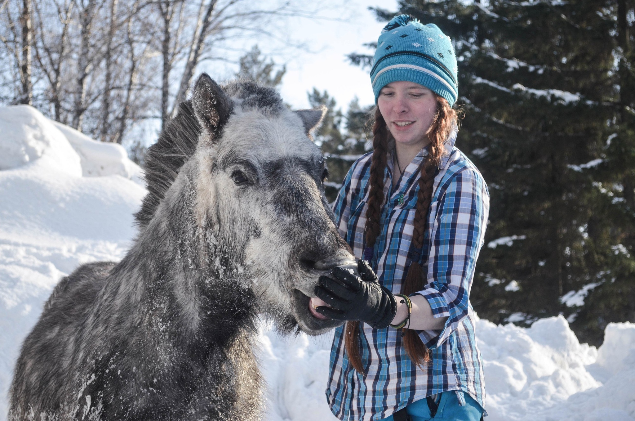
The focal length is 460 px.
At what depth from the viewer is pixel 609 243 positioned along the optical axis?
1251cm

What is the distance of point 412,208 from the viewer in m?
2.09

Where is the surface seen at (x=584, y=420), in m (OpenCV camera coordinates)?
(2.23, 1.75, 3.87)

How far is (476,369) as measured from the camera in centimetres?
197

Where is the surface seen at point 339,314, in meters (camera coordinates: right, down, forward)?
(0.07, 0.34, 1.54)

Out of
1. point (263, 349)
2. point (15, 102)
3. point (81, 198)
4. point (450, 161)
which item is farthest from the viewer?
point (15, 102)

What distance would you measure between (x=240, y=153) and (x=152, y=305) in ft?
2.52

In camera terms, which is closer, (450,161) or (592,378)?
(450,161)

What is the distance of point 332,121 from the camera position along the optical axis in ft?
96.7

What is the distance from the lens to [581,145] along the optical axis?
45.6 ft

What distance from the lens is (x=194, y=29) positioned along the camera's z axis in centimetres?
1396

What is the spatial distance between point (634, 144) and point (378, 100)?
10.9 m

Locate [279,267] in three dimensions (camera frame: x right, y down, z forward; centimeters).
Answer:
(-14, 22, 177)

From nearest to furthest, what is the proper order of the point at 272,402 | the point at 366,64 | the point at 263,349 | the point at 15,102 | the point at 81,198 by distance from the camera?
the point at 272,402 < the point at 263,349 < the point at 81,198 < the point at 15,102 < the point at 366,64

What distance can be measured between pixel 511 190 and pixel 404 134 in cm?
1293

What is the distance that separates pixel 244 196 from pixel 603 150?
39.2 feet

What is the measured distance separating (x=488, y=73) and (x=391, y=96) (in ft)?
43.9

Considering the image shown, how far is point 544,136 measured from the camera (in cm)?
1395

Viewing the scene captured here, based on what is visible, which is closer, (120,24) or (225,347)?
(225,347)

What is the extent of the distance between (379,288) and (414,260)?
426mm

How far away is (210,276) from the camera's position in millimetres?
2023

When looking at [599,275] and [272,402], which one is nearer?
[272,402]

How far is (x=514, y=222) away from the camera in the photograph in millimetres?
14547
